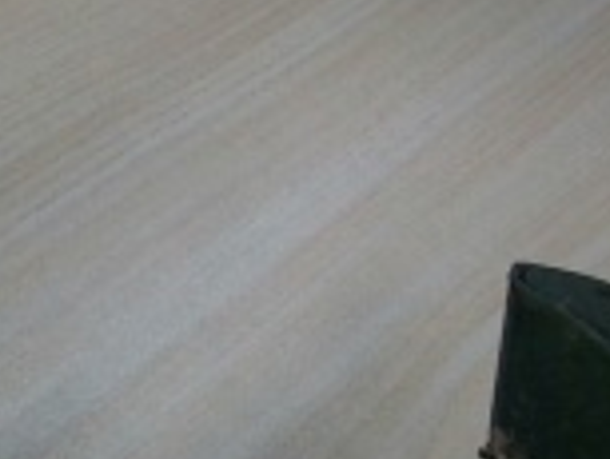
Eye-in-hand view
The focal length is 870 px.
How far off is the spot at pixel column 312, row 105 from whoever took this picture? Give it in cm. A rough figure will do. Approximately 16cm
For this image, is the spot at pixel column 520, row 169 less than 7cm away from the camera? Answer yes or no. No
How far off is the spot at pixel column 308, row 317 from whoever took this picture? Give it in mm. Approximately 138mm
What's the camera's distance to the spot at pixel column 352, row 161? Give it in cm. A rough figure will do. Approximately 16cm
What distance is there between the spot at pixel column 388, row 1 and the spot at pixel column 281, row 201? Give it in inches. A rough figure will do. Approximately 2in
